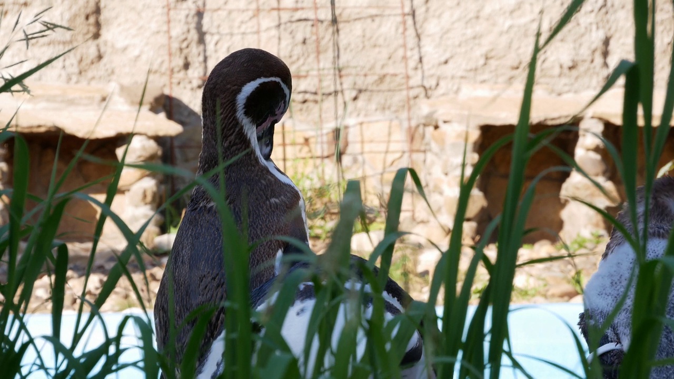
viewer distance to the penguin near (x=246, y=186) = 1.55 m
